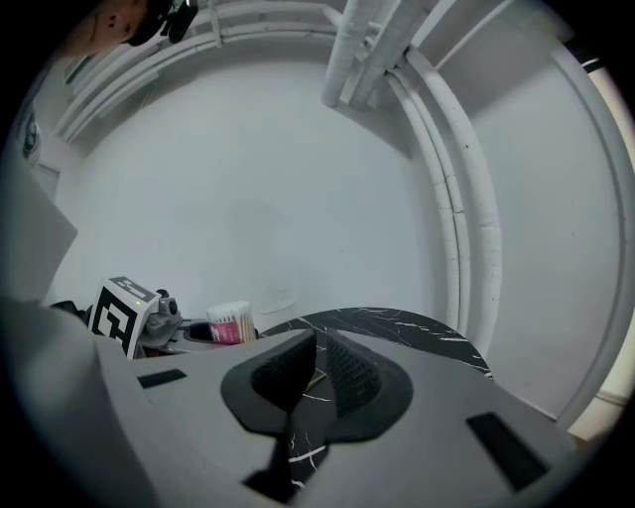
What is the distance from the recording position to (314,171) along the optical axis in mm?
773

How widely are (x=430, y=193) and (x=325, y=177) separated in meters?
0.71

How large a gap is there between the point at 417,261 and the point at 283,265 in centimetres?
85.3

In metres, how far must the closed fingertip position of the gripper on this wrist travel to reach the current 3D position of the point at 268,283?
0.68

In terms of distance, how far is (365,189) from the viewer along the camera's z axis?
2.724ft

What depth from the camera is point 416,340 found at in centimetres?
38.7

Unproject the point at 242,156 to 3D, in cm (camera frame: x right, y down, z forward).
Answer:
(-43.2, -55.5, 69.8)

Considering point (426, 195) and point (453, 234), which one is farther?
point (426, 195)

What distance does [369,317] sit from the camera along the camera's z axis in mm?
621

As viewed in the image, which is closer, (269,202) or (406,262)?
(269,202)

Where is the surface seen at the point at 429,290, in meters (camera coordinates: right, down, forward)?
(0.792, 0.255, 0.929)

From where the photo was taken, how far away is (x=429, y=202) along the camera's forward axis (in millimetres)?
856

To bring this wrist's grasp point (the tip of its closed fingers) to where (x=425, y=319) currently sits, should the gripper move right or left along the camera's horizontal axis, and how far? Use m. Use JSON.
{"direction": "right", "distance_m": 0.411}

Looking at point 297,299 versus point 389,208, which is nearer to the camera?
point 297,299

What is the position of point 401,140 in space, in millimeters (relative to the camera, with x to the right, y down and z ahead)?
(621, -871, 891)

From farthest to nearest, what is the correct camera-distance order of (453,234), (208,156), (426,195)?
1. (426,195)
2. (208,156)
3. (453,234)

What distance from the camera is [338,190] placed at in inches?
31.47

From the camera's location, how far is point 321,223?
78.2 cm

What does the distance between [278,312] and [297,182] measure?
2.293ft

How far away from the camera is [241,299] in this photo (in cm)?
70.2

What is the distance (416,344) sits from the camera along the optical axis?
36.8 cm

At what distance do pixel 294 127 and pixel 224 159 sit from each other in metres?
0.46

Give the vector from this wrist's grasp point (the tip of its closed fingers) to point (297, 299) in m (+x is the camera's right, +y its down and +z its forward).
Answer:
(-0.110, 0.178, 0.652)

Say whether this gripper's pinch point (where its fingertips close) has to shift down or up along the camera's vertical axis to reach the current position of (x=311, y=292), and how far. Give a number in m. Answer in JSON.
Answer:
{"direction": "down", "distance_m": 0.143}

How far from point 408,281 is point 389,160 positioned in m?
0.82

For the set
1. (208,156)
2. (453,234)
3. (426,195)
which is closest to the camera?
(453,234)

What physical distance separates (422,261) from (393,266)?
10.07 inches
